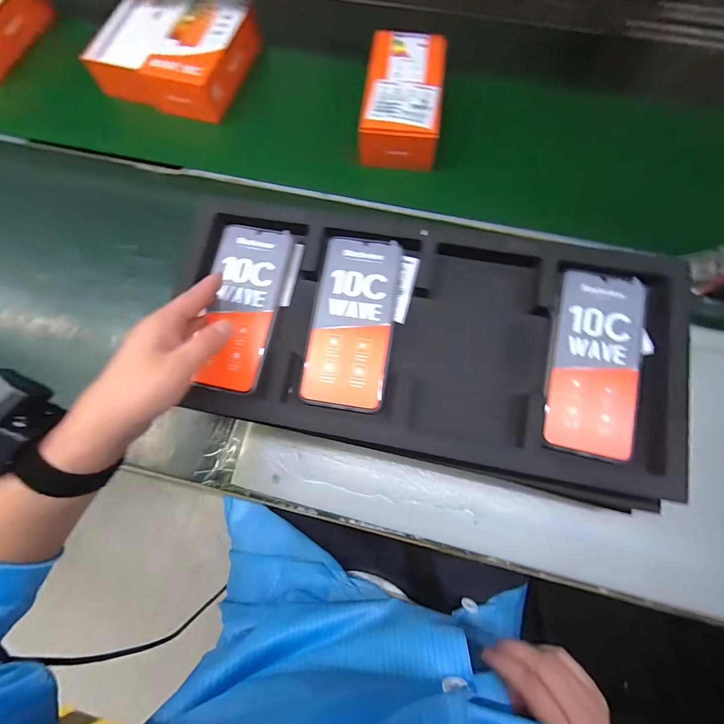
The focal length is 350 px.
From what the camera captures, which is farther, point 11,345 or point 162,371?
point 11,345

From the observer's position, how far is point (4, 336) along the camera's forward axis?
0.454 metres

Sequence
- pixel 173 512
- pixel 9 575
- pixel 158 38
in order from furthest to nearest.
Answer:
1. pixel 173 512
2. pixel 158 38
3. pixel 9 575

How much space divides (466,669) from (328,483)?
0.199 meters

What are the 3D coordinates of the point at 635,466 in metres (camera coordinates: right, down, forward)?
(0.237, 0.090, 0.303)

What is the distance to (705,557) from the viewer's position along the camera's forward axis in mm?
464

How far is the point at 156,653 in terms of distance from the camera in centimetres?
93.4

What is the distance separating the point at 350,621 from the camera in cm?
33.3

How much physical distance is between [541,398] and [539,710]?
9.50 inches

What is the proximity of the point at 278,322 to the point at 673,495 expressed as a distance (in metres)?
0.378

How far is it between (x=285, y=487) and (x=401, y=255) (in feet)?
0.924

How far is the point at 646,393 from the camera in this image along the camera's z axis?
317 millimetres

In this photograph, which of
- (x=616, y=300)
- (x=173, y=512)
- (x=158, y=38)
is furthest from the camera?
(x=173, y=512)

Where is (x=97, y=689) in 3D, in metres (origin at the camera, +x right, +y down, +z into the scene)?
(-0.674, 0.837, 0.894)

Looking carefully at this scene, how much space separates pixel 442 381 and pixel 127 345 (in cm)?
26.5

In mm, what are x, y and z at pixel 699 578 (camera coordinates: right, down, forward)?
(456, 293, 473)

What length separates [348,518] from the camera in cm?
38.5

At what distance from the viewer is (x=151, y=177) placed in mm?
502

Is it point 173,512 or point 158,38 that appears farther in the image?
point 173,512

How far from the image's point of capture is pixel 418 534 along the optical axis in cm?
37.8

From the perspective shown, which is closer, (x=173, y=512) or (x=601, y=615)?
(x=601, y=615)

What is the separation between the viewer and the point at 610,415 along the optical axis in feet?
1.029

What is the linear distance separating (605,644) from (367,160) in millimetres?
952
